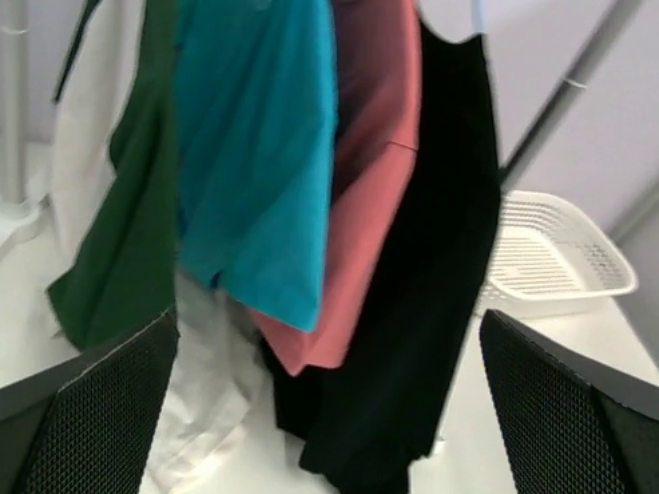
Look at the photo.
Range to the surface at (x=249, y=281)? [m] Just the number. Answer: 0.388
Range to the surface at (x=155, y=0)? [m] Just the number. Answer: 0.326
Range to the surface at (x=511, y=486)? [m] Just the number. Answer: 0.594
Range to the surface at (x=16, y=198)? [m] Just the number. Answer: 0.599
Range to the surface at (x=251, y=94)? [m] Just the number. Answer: 0.435
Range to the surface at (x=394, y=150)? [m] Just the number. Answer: 0.330
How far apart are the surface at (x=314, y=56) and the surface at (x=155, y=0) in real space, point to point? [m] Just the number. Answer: 0.104
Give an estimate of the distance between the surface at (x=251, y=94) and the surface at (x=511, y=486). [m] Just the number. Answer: 0.510
